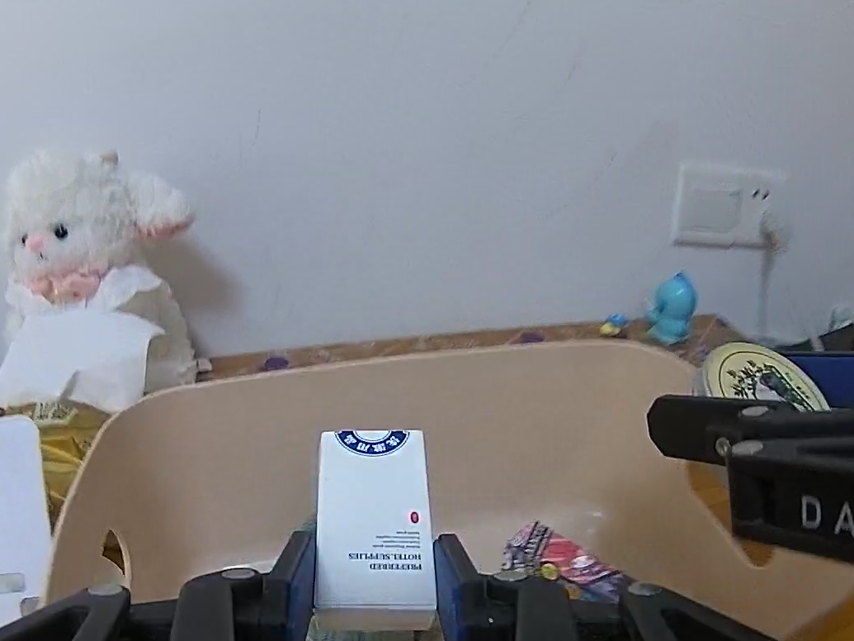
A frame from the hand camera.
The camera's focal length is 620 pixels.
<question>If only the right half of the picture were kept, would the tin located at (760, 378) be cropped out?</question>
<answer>no</answer>
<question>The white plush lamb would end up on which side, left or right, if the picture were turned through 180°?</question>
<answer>right</answer>
